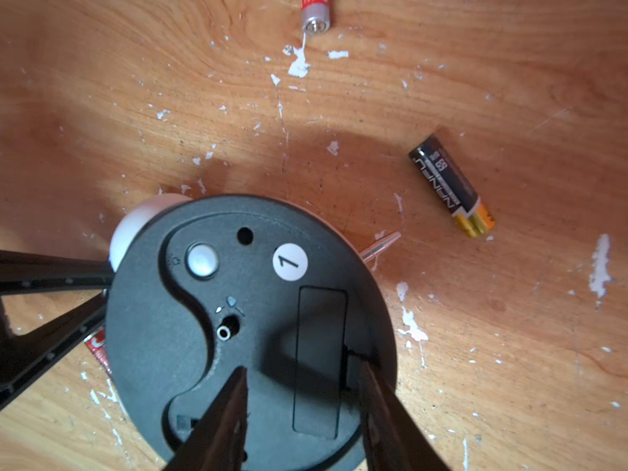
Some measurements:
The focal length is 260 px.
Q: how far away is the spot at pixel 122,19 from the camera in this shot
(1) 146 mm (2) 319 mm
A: (1) 146 mm
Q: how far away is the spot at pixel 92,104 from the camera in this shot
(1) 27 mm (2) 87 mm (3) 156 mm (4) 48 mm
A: (3) 156 mm
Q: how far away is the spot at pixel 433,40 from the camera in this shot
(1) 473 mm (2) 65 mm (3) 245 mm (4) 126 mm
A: (4) 126 mm
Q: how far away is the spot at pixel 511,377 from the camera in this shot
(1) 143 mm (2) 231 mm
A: (1) 143 mm
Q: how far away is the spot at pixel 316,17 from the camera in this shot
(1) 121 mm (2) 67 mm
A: (1) 121 mm
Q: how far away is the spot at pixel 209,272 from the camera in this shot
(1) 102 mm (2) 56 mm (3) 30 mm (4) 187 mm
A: (1) 102 mm
